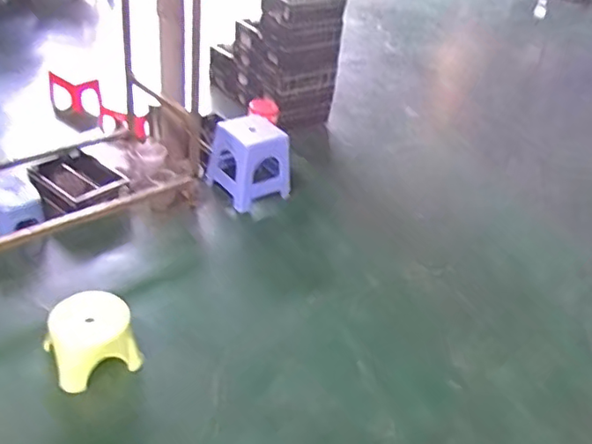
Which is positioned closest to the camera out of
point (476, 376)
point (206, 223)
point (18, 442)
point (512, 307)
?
point (18, 442)

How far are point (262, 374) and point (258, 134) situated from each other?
3.527 feet

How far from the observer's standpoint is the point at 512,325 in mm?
2056

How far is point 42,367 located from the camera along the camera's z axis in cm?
171.4

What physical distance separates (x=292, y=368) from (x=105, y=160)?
1.339 m

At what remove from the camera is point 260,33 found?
9.346ft

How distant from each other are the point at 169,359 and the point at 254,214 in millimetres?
840

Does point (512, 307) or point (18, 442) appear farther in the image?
point (512, 307)

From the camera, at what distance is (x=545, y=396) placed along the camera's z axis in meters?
1.824

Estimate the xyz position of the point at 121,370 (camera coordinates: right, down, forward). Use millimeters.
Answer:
(-506, 429, 1731)

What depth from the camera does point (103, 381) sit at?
1.720 metres

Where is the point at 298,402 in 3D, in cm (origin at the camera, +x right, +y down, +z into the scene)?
(0.6, 52.8, 175.6)

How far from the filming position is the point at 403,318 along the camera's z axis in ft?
6.796

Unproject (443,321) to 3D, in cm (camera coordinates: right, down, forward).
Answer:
(50.8, 34.1, 206.1)

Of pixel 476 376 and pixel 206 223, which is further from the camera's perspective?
pixel 206 223

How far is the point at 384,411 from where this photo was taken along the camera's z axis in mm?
1771

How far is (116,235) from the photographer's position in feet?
7.078

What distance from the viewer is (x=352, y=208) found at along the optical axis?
2573 mm

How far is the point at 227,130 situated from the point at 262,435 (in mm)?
1277

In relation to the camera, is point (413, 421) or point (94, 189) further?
point (94, 189)

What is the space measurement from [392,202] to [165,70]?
1.114 meters

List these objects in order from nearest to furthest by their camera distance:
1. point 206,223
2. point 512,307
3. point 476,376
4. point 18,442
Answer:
point 18,442 → point 476,376 → point 512,307 → point 206,223

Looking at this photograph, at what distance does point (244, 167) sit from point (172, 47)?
1.798 feet
